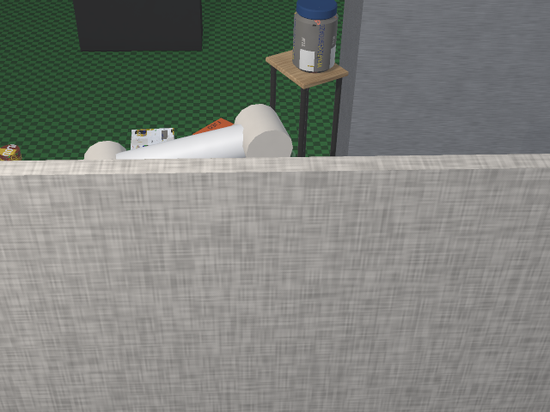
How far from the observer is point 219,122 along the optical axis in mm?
1222

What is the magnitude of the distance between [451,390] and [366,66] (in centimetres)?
151.4

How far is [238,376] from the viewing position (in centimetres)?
72.5

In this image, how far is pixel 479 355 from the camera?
0.726 m

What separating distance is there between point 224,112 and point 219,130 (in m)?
1.998

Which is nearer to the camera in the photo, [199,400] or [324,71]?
[199,400]

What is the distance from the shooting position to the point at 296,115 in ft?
9.652

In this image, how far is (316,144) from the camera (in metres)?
2.778

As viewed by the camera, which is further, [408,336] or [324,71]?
[324,71]

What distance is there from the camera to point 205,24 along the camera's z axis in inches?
141.72

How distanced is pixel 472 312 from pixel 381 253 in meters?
0.122

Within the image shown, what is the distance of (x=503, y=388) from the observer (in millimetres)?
761

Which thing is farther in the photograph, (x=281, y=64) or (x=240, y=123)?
(x=281, y=64)

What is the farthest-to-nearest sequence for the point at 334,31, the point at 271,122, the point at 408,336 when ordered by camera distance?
1. the point at 334,31
2. the point at 271,122
3. the point at 408,336

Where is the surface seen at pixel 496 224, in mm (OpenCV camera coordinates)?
(188, 16, 619)

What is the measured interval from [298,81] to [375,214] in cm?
51.7

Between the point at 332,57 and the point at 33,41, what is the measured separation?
267.2cm

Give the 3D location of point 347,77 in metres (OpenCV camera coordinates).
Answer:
(0.231, -0.408, 2.315)

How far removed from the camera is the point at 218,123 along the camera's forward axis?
4.002 feet

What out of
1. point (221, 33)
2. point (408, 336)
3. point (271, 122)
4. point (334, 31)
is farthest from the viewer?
point (221, 33)

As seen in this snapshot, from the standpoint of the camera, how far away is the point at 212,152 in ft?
3.160

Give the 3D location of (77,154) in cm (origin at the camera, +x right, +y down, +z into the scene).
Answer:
(-72.7, -18.9, 268.8)

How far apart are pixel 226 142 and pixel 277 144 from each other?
68 millimetres
